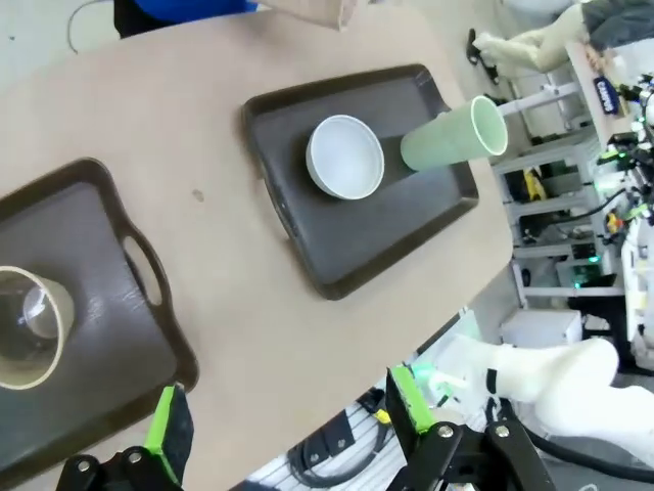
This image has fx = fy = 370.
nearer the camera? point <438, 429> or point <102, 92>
Point <438, 429>, by the look of it.
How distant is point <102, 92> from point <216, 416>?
They're about 42.7 cm apart.
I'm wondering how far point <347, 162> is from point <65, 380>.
Roughly 46.0 cm in a straight line.
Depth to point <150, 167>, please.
I'd estimate 40.2 cm.
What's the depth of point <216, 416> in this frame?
Depth: 42.3 cm.
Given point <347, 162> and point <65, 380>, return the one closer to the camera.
That's point <65, 380>.
